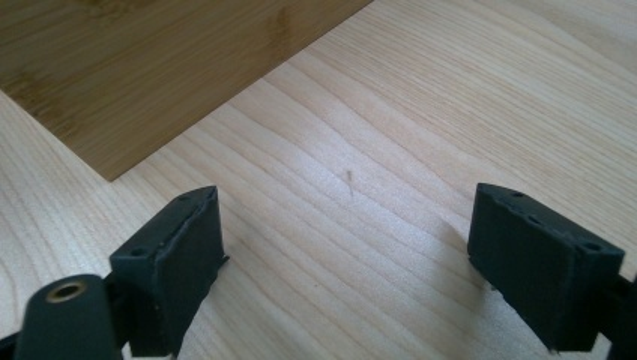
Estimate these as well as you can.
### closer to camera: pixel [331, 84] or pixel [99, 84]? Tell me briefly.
Pixel [99, 84] is closest.

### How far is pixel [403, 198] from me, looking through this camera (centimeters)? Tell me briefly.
Maybe 11.0 cm.

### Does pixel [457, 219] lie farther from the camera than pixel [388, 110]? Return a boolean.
false

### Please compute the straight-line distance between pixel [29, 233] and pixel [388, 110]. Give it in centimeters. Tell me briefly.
13.1 cm

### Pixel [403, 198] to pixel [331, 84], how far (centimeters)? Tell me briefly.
It comes to 5.8 cm.

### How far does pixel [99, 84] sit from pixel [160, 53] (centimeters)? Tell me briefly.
My estimate is 1.9 cm.

